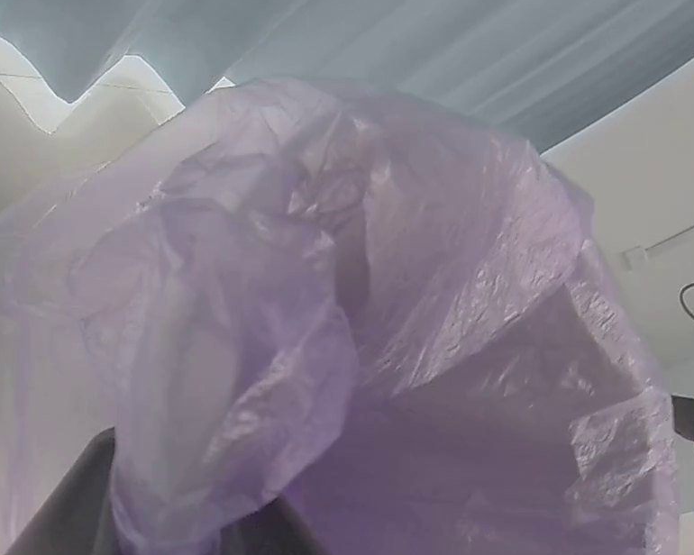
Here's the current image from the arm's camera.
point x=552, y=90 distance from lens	135 cm
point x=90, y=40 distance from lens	42 cm
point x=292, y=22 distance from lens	66 cm
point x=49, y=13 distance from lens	39 cm
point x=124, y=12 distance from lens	39 cm
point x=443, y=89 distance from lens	104 cm
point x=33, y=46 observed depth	42 cm
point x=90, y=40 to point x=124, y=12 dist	6 cm
